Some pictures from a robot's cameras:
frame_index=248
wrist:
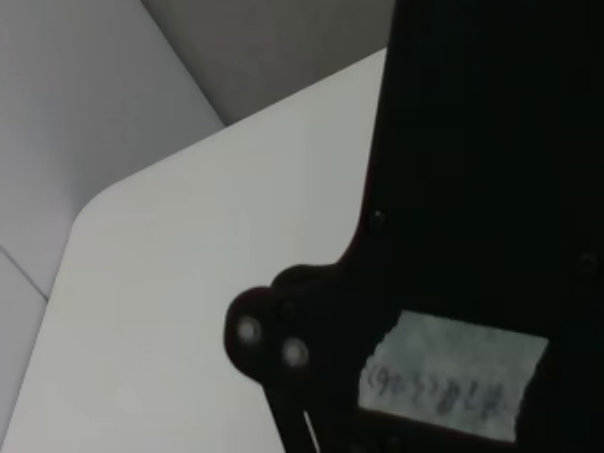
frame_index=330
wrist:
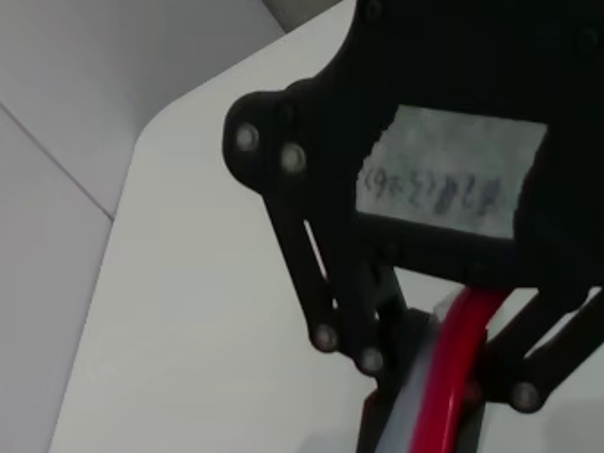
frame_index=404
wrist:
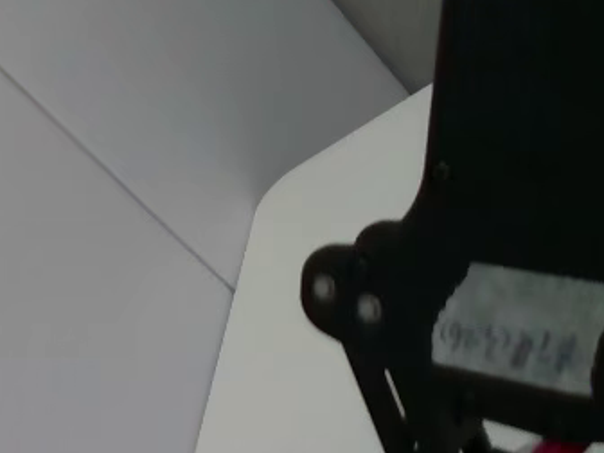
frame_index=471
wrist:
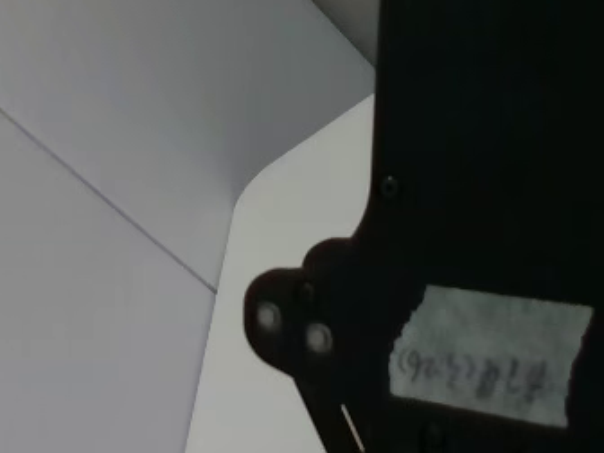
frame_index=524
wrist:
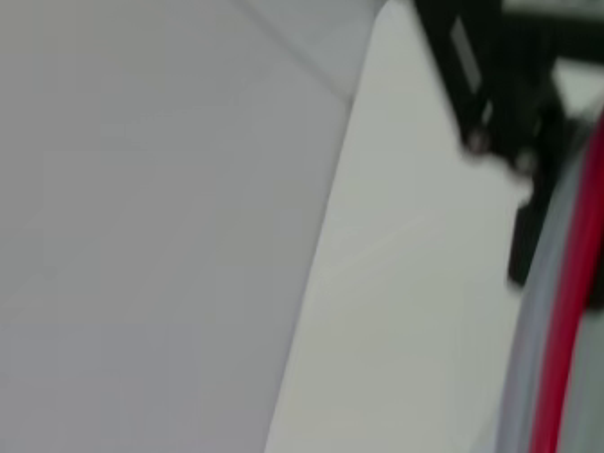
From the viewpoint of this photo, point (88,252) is 398 millimetres away.
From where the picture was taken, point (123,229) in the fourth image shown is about 473 millimetres away.
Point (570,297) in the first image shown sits 125 millimetres from the camera.
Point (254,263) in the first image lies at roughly 420 millimetres from the camera.
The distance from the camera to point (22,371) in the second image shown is 436 millimetres.
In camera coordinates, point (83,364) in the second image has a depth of 453 millimetres.
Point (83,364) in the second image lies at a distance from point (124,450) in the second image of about 75 millimetres.
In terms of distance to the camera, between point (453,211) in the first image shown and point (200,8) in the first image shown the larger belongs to point (200,8) in the first image shown.
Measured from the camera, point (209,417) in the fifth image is 422 millimetres away.
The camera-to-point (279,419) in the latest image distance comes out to 442 millimetres.
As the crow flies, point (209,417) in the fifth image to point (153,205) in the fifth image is 86 millimetres.
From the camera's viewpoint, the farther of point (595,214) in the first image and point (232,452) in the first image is point (232,452) in the first image.
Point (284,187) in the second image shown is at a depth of 133 millimetres.
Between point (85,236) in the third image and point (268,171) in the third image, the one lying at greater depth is point (268,171) in the third image.
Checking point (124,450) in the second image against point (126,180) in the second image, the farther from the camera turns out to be point (126,180) in the second image.
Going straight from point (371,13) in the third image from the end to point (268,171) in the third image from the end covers 185 millimetres.
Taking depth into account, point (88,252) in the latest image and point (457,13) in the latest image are 287 millimetres apart.
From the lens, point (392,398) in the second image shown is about 135 millimetres away.
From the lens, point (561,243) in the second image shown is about 123 millimetres away.
